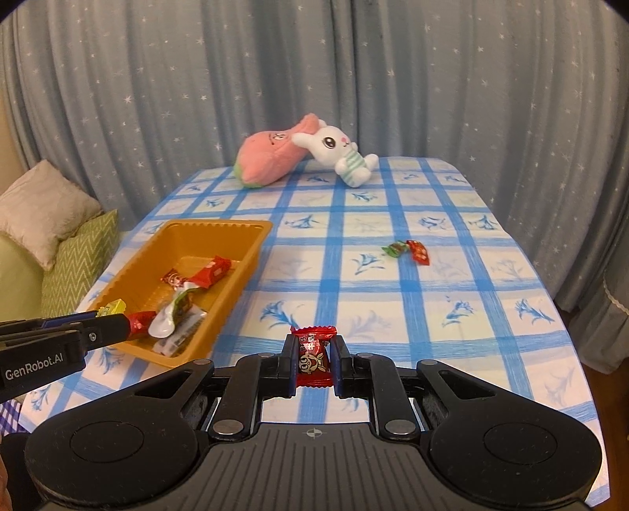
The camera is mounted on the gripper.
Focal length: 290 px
Query: Is it the green candy at (394, 249) or the table at (393, 299) that's closer to the camera?
(a) the green candy
(b) the table
Result: b
Query: At what distance from the camera does the pink plush at (267, 161) appear?
(a) 17 inches
(b) 25 inches
Result: b
Query: Does the white bunny plush at (338, 155) or the red candy at (419, 252) sit farther from the camera?
(a) the white bunny plush
(b) the red candy
Result: a
Query: Estimate the real-world distance between the tray at (220, 226) and the red candy at (419, 252).
(a) 2 inches
(b) 7 inches
(c) 13 inches
(d) 3 inches
Result: c
Query: the depth at pixel (171, 259)?
(a) 19 inches
(b) 10 inches
Result: a
Query: If I drew a straight line from pixel (392, 286) to the white bunny plush at (338, 155), how long would it be?
(a) 3 inches
(b) 6 inches
(c) 14 inches
Result: c
Query: I want to know how far the pink plush at (267, 161) is from pixel (374, 247).
(a) 6 inches
(b) 13 inches
Result: b
Query: Give the depth of the tray at (220, 226) relative to the camera.
(a) 18 inches
(b) 34 inches
Result: a
